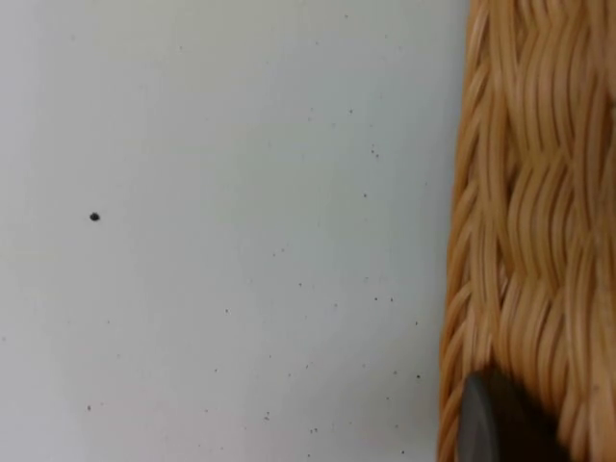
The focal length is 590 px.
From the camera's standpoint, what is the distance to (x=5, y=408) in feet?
0.485

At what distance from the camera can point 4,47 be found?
14.0 centimetres

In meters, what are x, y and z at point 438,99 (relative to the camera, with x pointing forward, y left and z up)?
(0.206, -0.044, 0.049)

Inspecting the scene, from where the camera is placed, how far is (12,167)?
144mm

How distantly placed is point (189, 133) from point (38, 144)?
0.038 m

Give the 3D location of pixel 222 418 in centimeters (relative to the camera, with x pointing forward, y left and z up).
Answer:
(17.7, 2.7, -5.3)

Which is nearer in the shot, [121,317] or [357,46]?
[121,317]

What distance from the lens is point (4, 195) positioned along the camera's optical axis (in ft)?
0.470

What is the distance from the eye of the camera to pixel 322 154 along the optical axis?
0.186 meters

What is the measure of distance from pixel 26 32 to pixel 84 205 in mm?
43

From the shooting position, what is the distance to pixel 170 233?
16.4 cm

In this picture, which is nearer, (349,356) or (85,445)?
(85,445)

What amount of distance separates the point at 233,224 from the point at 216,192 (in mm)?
11

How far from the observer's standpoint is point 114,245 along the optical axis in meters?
0.157

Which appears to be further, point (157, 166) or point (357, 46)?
point (357, 46)

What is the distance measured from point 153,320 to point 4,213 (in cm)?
4.7

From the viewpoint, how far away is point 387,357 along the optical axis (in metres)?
0.202

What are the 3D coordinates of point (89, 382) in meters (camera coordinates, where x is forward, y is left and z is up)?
(0.157, 0.059, -0.037)

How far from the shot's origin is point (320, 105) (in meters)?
0.184

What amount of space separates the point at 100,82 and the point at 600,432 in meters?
0.136

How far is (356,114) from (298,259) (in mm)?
51
